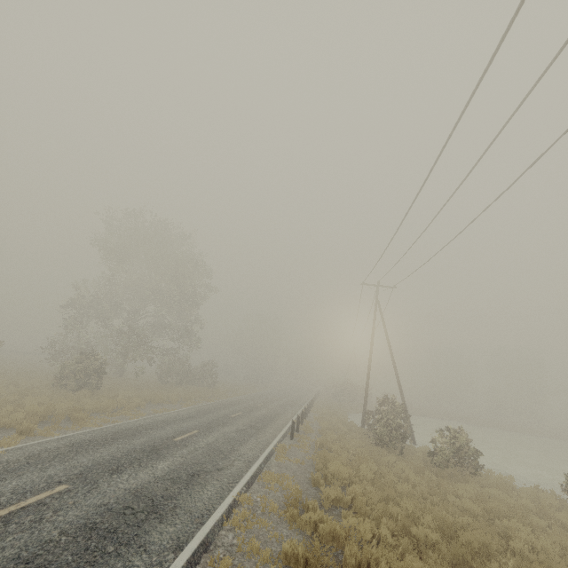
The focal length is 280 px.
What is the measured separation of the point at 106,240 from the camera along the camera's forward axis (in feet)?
98.8

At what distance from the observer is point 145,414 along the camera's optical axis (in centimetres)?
1641

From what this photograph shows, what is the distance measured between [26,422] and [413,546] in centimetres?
1447

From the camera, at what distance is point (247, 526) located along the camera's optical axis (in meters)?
6.67

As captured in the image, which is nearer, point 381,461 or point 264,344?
point 381,461

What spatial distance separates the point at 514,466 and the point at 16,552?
1046 inches

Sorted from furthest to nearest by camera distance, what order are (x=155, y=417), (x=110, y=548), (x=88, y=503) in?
(x=155, y=417) → (x=88, y=503) → (x=110, y=548)

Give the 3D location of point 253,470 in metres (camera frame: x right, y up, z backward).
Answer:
(-1.08, -6.57, -9.99)

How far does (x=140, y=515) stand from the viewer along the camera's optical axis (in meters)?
6.18

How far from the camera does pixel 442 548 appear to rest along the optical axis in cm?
660

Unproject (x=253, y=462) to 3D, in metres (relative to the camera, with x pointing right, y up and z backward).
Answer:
(-1.16, -6.78, -10.77)

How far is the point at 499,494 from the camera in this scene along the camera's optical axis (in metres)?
11.2

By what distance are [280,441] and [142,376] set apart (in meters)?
29.7

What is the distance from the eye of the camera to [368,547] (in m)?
6.41

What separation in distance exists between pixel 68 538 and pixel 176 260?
28.7 metres

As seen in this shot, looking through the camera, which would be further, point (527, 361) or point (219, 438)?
point (527, 361)

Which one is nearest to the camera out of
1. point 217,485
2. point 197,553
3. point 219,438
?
point 197,553

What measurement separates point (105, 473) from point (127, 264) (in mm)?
26653

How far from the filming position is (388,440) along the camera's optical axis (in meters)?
15.4

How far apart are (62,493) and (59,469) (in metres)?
1.57

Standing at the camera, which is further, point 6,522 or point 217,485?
point 217,485
